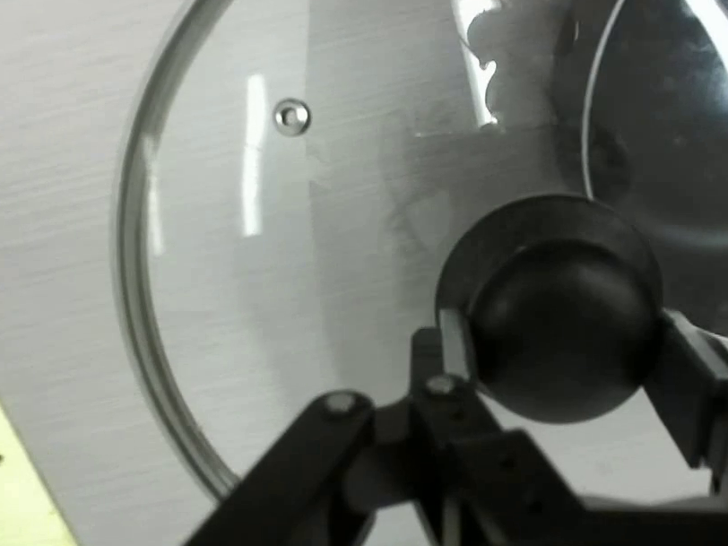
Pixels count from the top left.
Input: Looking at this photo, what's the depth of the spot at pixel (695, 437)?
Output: It's 0.132 m away.
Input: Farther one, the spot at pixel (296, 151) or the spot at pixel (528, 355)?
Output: The farther one is the spot at pixel (296, 151).
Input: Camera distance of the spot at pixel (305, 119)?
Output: The camera is 0.394 m from the spot at pixel (305, 119).
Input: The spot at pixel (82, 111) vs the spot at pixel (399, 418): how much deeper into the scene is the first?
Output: I'd say 0.278 m.
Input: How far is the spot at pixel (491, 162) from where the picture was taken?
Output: Looks like 0.395 m.
